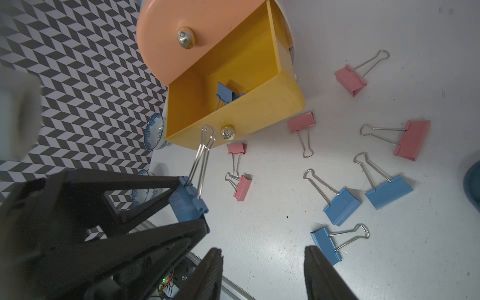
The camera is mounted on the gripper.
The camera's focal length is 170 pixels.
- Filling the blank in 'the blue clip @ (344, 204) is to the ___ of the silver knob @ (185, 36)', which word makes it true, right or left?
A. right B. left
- A
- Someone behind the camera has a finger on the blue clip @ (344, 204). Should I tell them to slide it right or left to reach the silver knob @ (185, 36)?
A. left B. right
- A
